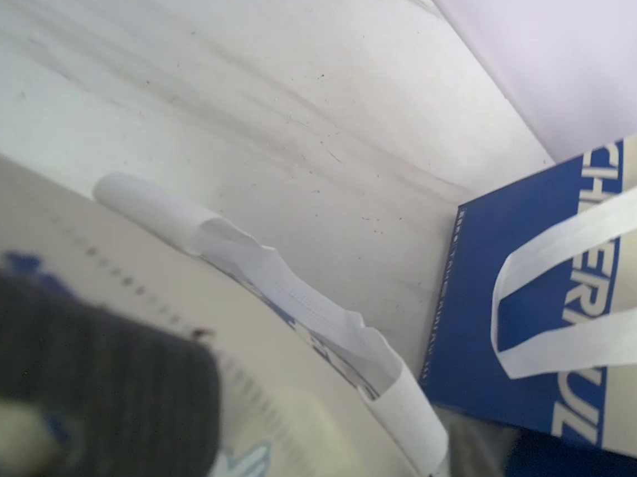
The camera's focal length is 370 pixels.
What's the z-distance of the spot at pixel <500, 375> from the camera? Roughly 9.6 inches from the viewpoint.
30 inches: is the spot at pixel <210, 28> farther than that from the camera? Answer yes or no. no
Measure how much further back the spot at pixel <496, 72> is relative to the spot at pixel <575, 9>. The gap is 4.2 inches.
